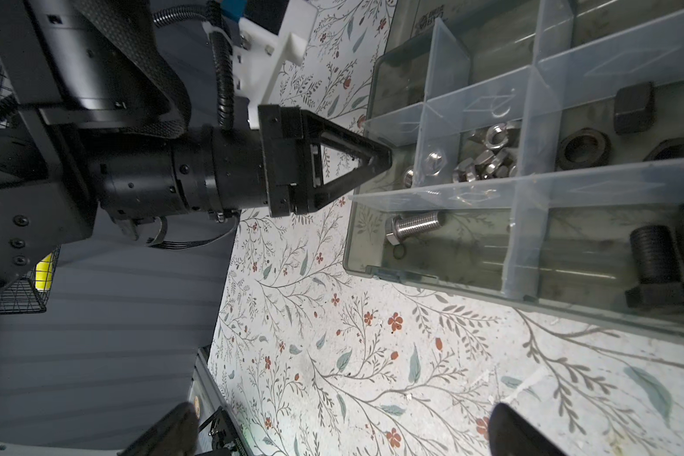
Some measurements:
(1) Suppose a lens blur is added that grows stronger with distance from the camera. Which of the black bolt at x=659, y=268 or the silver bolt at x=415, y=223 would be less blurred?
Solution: The black bolt.
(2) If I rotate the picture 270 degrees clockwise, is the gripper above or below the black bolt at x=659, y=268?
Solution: Below.
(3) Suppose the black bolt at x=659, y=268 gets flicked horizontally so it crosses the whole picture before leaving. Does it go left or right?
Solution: Left.
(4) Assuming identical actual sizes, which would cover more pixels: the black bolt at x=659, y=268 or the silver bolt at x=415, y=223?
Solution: The black bolt.
